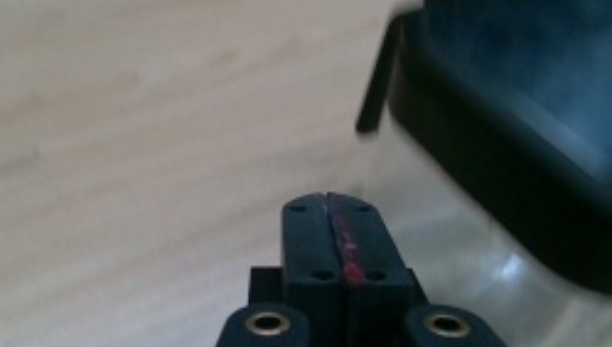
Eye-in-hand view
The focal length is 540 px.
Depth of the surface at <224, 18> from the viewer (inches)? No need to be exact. approximately 11 in
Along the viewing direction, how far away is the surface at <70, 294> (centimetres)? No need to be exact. approximately 16 cm
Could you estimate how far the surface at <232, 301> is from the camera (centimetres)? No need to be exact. approximately 16 cm
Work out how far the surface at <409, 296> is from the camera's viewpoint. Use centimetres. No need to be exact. approximately 8 cm
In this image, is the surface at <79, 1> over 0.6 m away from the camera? no
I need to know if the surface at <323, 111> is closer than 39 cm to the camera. yes
